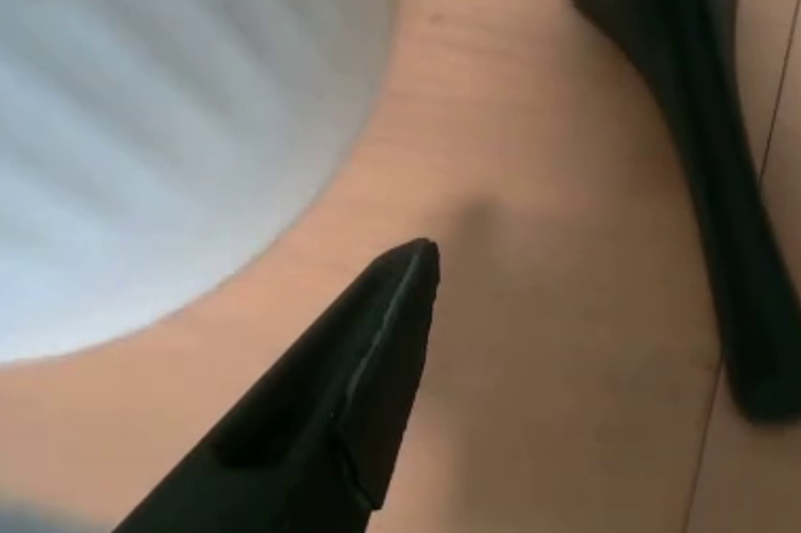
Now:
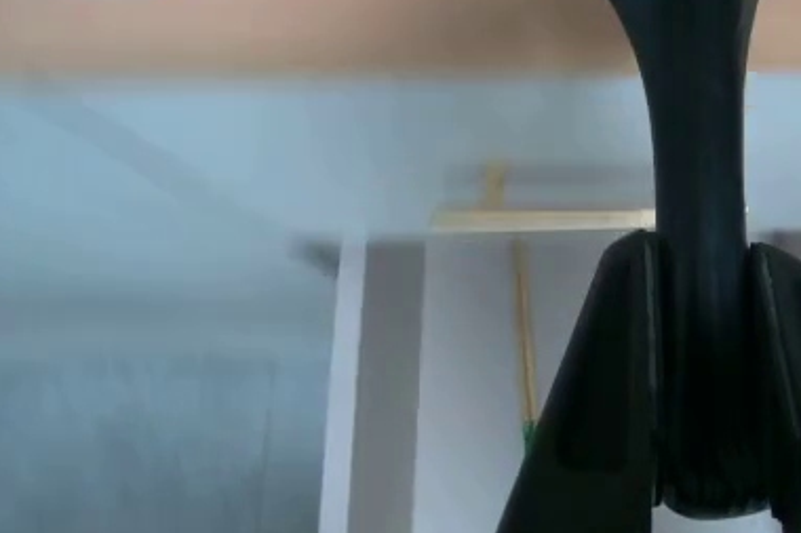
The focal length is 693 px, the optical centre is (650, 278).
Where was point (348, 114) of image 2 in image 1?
hidden
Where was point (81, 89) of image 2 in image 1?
out of view
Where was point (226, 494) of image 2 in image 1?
out of view
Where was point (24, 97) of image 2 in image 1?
out of view
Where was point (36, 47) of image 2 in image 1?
out of view
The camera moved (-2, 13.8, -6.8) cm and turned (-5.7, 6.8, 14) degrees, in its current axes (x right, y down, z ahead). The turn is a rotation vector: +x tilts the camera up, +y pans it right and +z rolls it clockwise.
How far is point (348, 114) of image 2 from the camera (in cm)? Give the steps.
Same point in image 1: hidden, so can't triangulate
Estimated depth ~ 30.1 cm
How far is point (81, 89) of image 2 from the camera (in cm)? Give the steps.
Same point in image 1: out of view, so can't triangulate
Estimated depth ~ 27.0 cm
